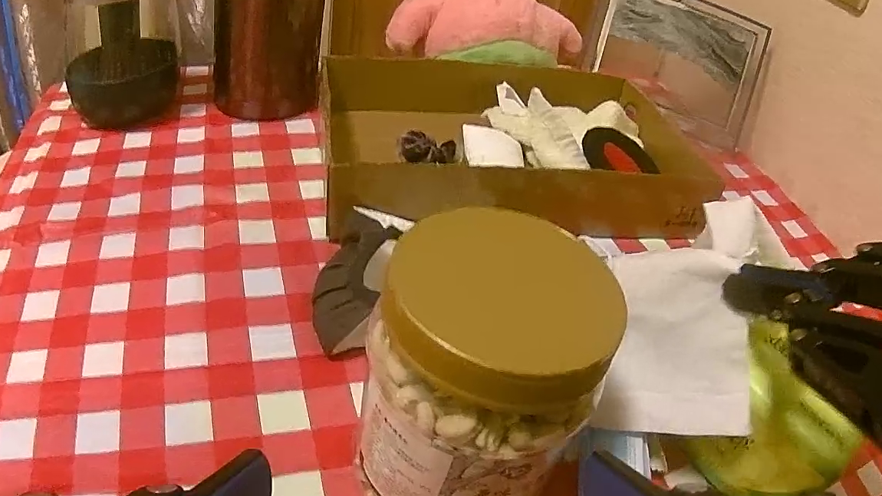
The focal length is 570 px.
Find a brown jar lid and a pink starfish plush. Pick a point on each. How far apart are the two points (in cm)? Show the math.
Brown jar lid: at (496, 302), depth ≈ 20.0 cm
Pink starfish plush: at (475, 14), depth ≈ 52.0 cm
Offset across the image ≈ 30.3 cm
Depth offset = 52.0 - 20.0 = 32.0 cm
Straight-line distance = √(offset across the image² + depth offset²) = √(30.3² + 32.0²) = 44.1 cm
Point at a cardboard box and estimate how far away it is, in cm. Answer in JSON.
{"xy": [373, 101], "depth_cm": 55.0}
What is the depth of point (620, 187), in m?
0.42
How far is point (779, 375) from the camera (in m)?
0.25
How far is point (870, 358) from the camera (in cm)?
16.0
